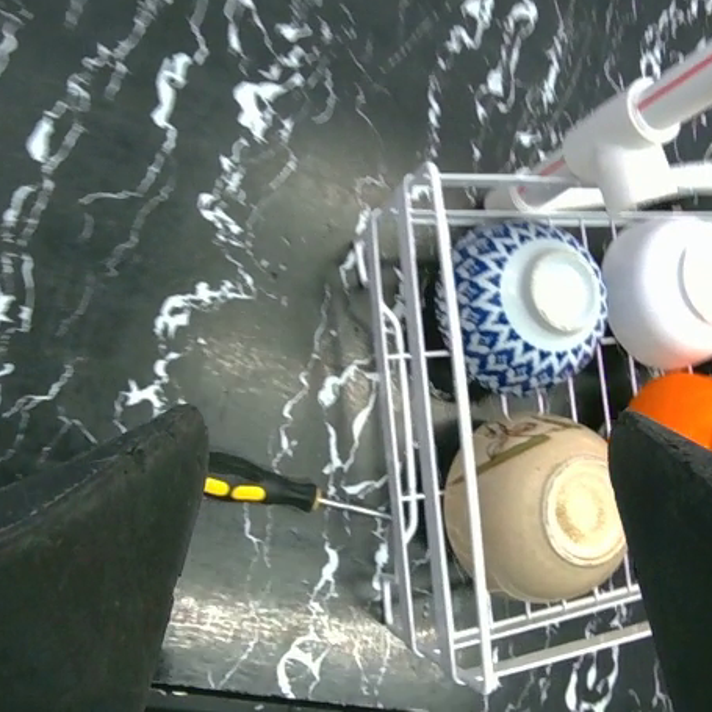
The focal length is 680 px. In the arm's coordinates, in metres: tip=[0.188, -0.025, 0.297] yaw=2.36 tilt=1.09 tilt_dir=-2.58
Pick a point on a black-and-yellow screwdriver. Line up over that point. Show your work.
Black-and-yellow screwdriver: pixel (241, 484)
Spot straight below the gripper: (228, 446)
Offset right in the image ≈ 0.005 m
Offset up in the image ≈ -0.022 m
Image right, in the arm's axes = (cos(yaw), sin(yaw)) = (cos(2.36), sin(2.36)) = (-0.710, 0.704)
Image up, in the arm's axes = (-sin(yaw), cos(yaw)) = (-0.704, -0.710)
Move = offset right × image right + offset up × image up = 0.005 × (-0.710, 0.704) + (-0.022) × (-0.704, -0.710) = (0.012, 0.019) m
New position = tip + move = (0.188, -0.025) + (0.012, 0.019) = (0.200, -0.006) m
Distance to move = √(0.012² + 0.019²) = 0.022 m
Lined up to begin with (within 0.02 m)? 0.022 ≥ 0.02, so no
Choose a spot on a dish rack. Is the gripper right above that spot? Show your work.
Dish rack: pixel (481, 632)
Spot straight below the gripper: (228, 446)
Offset right in the image ≈ 0.096 m
Offset up in the image ≈ -0.085 m
Image right, in the arm's axes = (cos(yaw), sin(yaw)) = (cos(2.36), sin(2.36)) = (-0.710, 0.704)
Image up, in the arm's axes = (-sin(yaw), cos(yaw)) = (-0.704, -0.710)
Move = offset right × image right + offset up × image up = 0.096 × (-0.710, 0.704) + (-0.085) × (-0.704, -0.710) = (-0.008, 0.128) m
New position = tip + move = (0.188, -0.025) + (-0.008, 0.128) = (0.180, 0.103) m
Distance to move = √((-0.008)² + 0.128²) = 0.128 m
Lined up (within 0.02 m)? 0.128 ≥ 0.02, so no
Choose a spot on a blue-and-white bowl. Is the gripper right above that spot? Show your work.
Blue-and-white bowl: pixel (532, 298)
Spot straight below the gripper: (228, 446)
Offset right in the image ≈ 0.150 m
Offset up in the image ≈ 0.082 m
Image right, in the arm's axes = (cos(yaw), sin(yaw)) = (cos(2.36), sin(2.36)) = (-0.710, 0.704)
Image up, in the arm's axes = (-sin(yaw), cos(yaw)) = (-0.704, -0.710)
Move = offset right × image right + offset up × image up = 0.150 × (-0.710, 0.704) + 0.082 × (-0.704, -0.710) = (-0.164, 0.047) m
New position = tip + move = (0.188, -0.025) + (-0.164, 0.047) = (0.024, 0.022) m
Distance to move = √((-0.164)² + 0.047²) = 0.171 m
Lined up (within 0.02 m)? 0.171 ≥ 0.02, so no
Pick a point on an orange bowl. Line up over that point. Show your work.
Orange bowl: pixel (689, 402)
Spot straight below the gripper: (228, 446)
Offset right in the image ≈ 0.286 m
Offset up in the image ≈ 0.029 m
Image right, in the arm's axes = (cos(yaw), sin(yaw)) = (cos(2.36), sin(2.36)) = (-0.710, 0.704)
Image up, in the arm's axes = (-sin(yaw), cos(yaw)) = (-0.704, -0.710)
Move = offset right × image right + offset up × image up = 0.286 × (-0.710, 0.704) + 0.029 × (-0.704, -0.710) = (-0.223, 0.181) m
New position = tip + move = (0.188, -0.025) + (-0.223, 0.181) = (-0.035, 0.156) m
Distance to move = √((-0.223)² + 0.181²) = 0.287 m
Lined up to begin with (within 0.02 m)? 0.287 ≥ 0.02, so no
